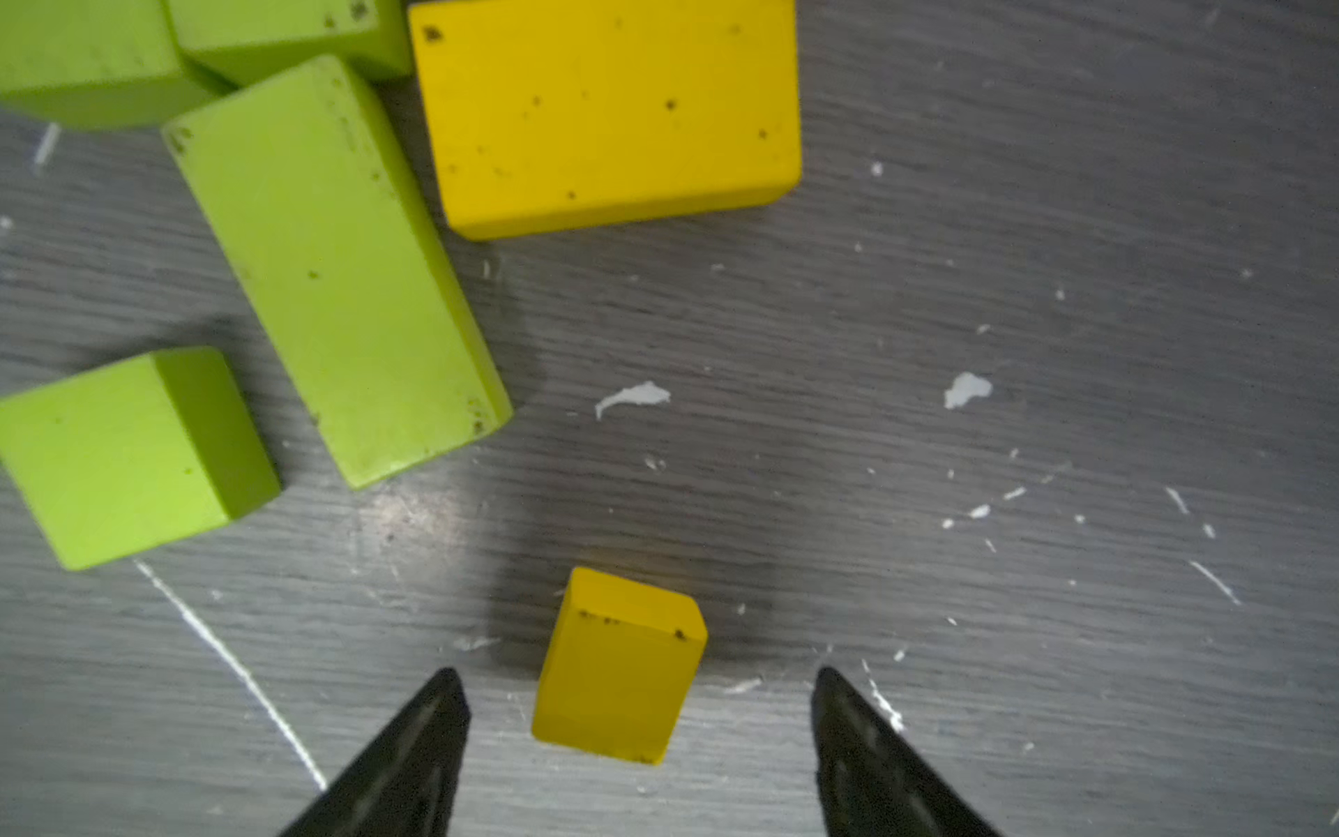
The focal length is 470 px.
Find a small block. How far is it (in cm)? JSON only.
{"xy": [620, 665], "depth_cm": 9.4}
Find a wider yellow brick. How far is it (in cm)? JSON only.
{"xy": [608, 117], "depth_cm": 7.6}
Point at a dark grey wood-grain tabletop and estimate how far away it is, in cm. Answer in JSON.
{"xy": [1015, 326], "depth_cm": 10.2}
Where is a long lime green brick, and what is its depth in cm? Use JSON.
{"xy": [335, 267], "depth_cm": 7.8}
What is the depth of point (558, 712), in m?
0.096
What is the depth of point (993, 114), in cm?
9.3
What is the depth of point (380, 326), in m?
0.080
